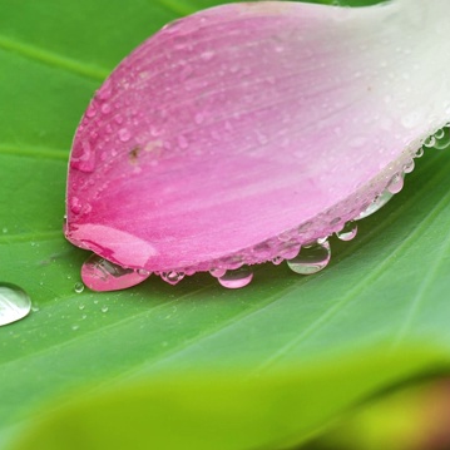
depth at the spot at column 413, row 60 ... 8.3 inches
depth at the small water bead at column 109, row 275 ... 8.7 inches
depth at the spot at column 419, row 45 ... 8.3 inches
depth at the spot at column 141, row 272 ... 8.6 inches
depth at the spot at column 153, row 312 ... 8.4 inches
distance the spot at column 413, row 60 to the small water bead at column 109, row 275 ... 2.3 inches
